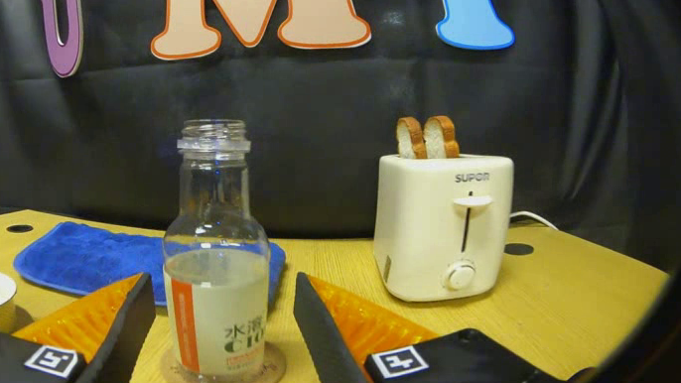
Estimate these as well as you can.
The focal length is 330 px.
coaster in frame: yes
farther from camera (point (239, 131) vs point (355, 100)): point (355, 100)
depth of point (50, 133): 396 mm
